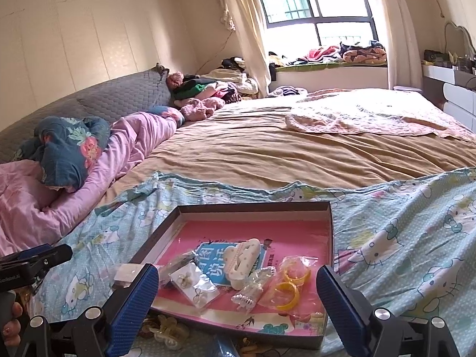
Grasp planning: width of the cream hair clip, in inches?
1.8 in
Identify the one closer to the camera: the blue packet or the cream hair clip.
The blue packet
